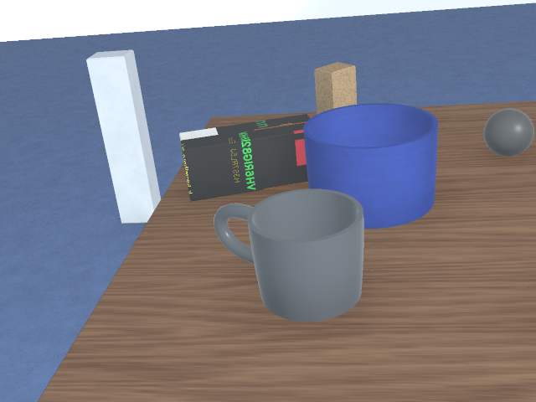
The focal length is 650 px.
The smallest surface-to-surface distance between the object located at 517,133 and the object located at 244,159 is 15.0 centimeters.
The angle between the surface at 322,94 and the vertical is 0°.
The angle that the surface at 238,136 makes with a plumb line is 89°.
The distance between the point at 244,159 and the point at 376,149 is 13.7 centimeters.
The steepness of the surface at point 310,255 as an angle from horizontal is 89°.
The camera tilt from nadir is 64°.
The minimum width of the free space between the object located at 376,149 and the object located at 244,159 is 0.8 centimeters.
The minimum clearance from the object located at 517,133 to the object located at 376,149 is 7.7 centimeters.
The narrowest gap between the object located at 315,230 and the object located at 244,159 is 11.1 centimeters.
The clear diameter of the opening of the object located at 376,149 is 9.7 centimeters.
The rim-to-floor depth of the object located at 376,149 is 6.2 centimeters.
